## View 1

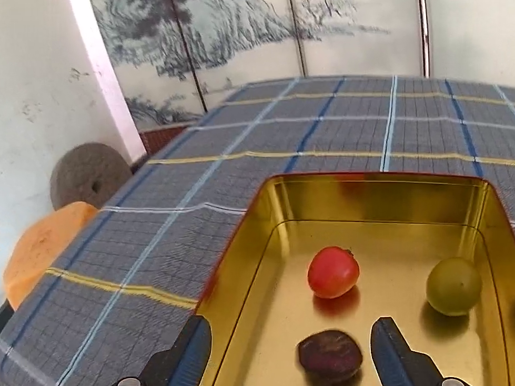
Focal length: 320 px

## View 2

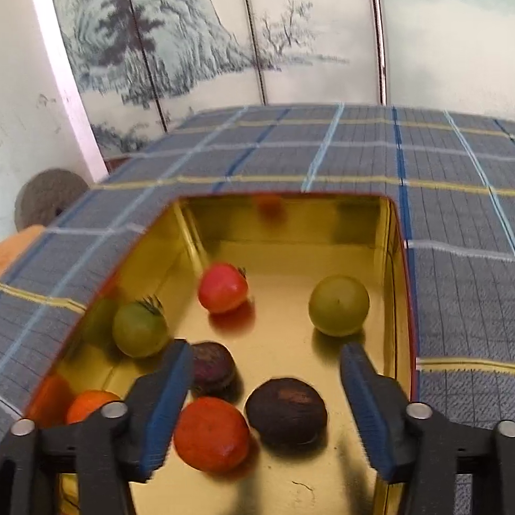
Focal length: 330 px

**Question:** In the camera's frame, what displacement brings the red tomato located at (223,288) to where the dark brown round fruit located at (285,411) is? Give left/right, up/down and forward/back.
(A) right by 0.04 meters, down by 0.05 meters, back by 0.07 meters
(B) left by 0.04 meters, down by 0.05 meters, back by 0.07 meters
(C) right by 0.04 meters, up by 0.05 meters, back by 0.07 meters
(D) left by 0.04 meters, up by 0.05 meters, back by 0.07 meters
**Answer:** (A)

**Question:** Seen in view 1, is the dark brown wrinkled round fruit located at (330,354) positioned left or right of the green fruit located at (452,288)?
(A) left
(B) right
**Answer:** (A)

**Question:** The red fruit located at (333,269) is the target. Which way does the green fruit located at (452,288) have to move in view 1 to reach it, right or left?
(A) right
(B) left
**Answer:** (B)

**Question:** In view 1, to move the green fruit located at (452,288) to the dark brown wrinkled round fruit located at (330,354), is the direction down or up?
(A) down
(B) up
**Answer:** (A)

